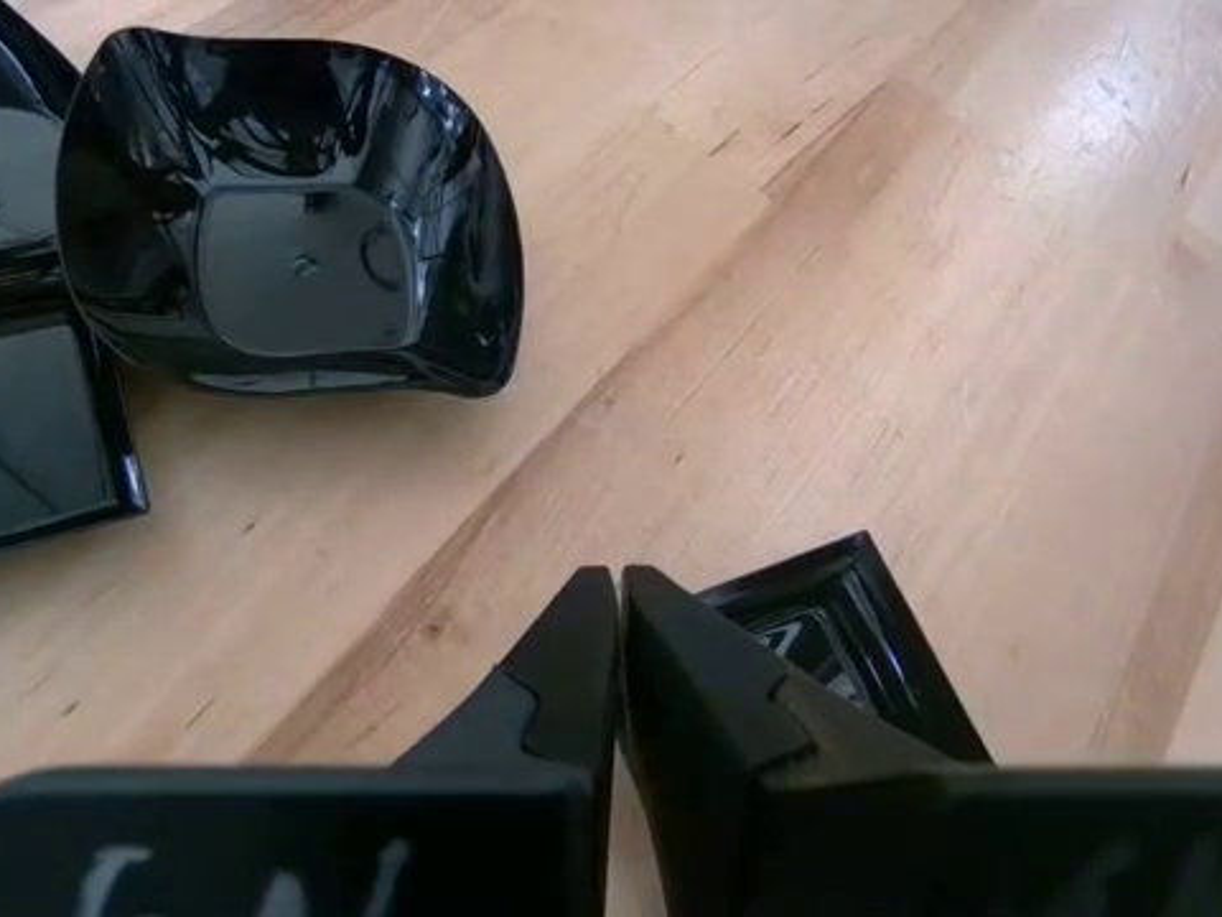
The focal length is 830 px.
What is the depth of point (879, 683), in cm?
15.6
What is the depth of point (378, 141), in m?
0.177
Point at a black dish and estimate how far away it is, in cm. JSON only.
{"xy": [294, 250], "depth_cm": 18.0}
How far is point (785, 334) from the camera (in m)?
0.197
